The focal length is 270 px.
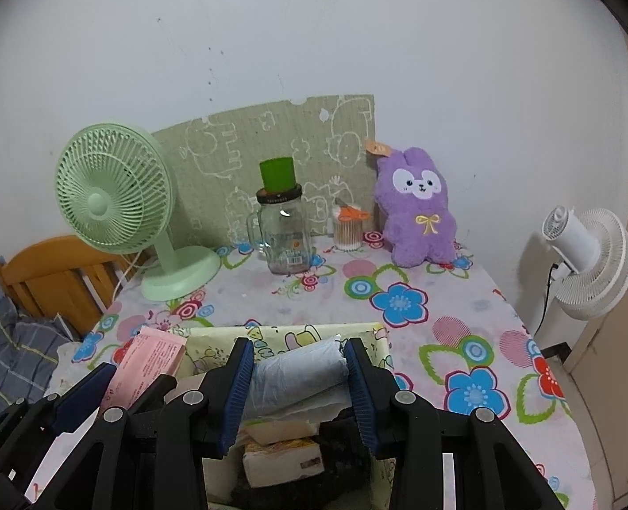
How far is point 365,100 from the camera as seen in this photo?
0.44 m

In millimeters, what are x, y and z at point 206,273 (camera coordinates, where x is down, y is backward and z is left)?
(32, -472, 195)

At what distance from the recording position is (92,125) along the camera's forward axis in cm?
24.1

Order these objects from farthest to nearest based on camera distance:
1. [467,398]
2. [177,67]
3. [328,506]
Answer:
[177,67], [467,398], [328,506]

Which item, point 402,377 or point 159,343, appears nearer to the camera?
point 159,343

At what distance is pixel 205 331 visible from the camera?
0.21m

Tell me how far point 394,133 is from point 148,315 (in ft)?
1.82

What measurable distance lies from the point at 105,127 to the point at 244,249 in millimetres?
365

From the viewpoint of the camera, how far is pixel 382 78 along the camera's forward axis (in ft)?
1.38

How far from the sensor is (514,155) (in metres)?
0.48

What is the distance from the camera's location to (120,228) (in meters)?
0.32

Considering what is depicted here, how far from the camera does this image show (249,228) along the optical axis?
1.848 feet

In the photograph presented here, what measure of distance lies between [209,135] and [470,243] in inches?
24.76

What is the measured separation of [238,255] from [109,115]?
445 mm

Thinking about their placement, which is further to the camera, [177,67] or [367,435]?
[177,67]

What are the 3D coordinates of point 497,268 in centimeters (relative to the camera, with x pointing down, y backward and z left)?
(2.6, -62.3, -50.3)

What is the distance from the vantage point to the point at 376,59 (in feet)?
1.31

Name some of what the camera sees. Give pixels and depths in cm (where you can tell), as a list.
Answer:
- rolled pale blue-white soft pack (296,372): 10.5 cm
- green desk fan (119,213): 30.4 cm
- white tissue pack (283,461): 13.5 cm
- cotton-swab holder (347,228): 48.1 cm
- white fan (584,262)
- purple plush rabbit (420,213): 41.7 cm
